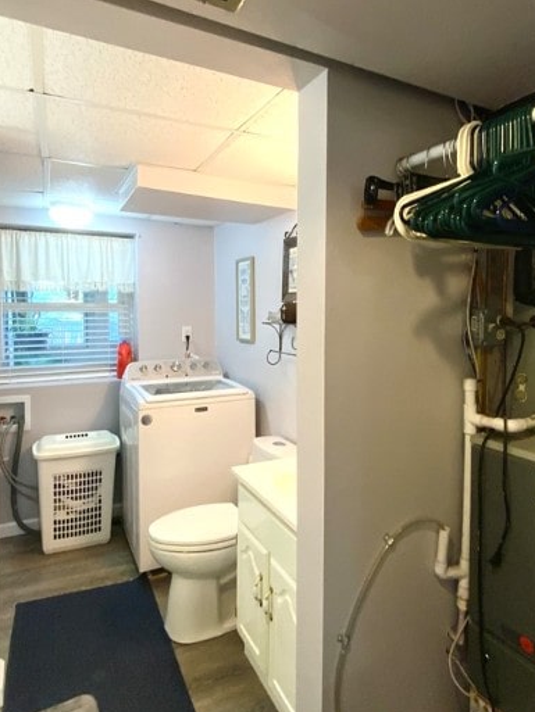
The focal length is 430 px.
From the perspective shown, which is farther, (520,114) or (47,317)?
(47,317)

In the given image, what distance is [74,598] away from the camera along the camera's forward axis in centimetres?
237

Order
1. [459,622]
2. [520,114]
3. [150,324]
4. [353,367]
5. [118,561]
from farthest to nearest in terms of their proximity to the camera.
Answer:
[150,324]
[118,561]
[459,622]
[353,367]
[520,114]

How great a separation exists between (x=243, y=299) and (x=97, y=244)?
1.20 m

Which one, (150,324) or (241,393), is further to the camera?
(150,324)

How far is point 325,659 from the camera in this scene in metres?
1.19

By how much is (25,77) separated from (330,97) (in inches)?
36.3

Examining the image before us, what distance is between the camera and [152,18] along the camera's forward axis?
2.71ft

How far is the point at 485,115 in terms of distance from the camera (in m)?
1.26

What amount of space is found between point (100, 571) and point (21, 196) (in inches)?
91.1

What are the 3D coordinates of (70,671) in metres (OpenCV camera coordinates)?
(-0.85, 1.34, 1.92)

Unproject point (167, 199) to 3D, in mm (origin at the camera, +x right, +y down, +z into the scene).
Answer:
(-528, -833, 2205)

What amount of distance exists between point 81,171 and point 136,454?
61.2 inches

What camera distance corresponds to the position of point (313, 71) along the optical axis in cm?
102

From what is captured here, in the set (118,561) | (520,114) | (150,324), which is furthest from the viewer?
(150,324)

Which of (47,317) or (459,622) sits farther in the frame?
(47,317)

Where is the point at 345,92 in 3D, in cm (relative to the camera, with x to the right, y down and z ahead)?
(19, -67, 105)

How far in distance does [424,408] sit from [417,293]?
332mm

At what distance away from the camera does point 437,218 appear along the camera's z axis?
882mm

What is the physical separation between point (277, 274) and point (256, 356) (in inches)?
23.7

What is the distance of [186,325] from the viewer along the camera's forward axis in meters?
3.47

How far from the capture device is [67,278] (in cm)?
312

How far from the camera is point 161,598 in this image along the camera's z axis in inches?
94.2
